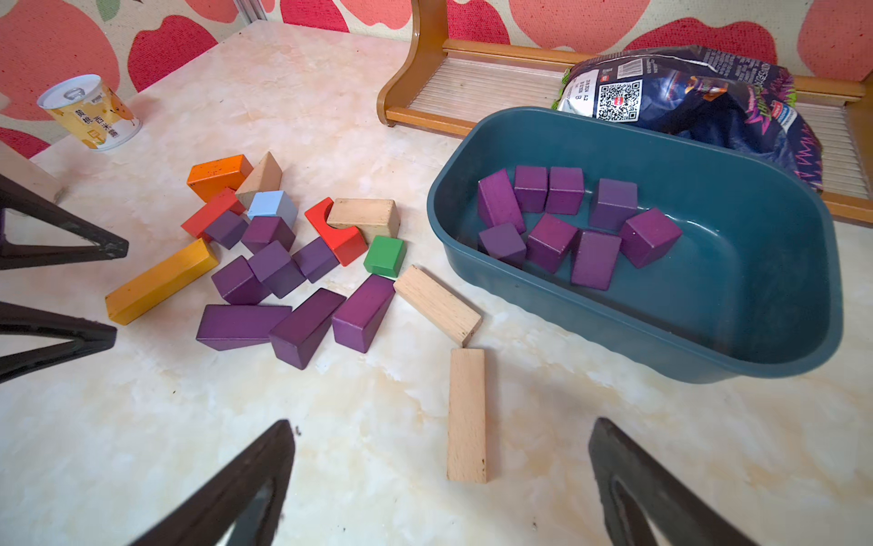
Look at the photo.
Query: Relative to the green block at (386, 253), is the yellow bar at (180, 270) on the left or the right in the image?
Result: left
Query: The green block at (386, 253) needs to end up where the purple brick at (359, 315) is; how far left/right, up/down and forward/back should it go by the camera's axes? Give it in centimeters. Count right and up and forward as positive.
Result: -1.5, -4.7, -3.6
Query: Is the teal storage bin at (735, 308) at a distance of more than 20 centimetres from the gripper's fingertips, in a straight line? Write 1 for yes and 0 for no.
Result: 1
